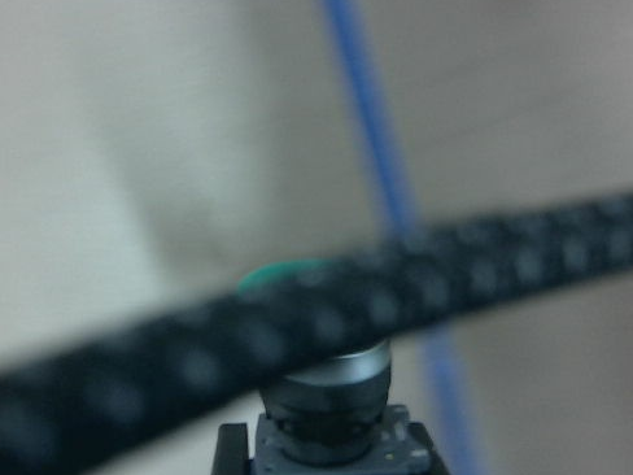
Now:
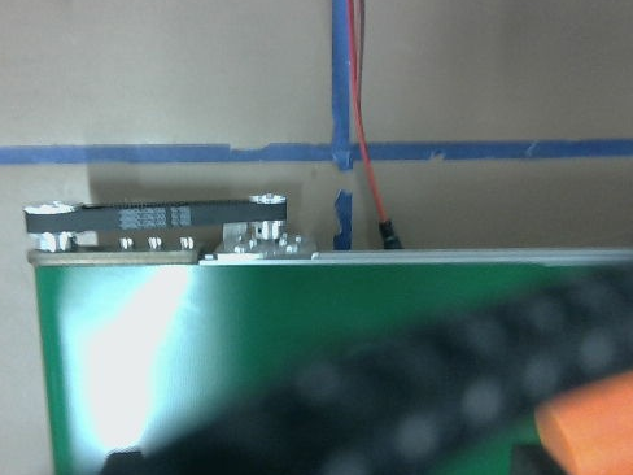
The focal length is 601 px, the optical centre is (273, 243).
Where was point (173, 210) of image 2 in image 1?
out of view
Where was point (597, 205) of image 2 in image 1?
out of view
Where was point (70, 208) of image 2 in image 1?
out of view
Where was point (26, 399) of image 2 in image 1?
out of view
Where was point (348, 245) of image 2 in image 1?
out of view
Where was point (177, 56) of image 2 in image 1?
out of view
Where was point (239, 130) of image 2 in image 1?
out of view
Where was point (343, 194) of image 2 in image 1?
out of view
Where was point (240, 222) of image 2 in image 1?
out of view
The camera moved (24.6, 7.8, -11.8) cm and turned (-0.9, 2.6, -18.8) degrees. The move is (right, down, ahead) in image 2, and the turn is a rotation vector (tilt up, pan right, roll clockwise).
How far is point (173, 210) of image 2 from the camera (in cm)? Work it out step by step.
In image 1: out of view, so can't triangulate
Depth by eye ≈ 29.1 cm
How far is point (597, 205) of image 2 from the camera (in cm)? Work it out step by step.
In image 1: out of view, so can't triangulate
Depth by eye ≈ 34.1 cm
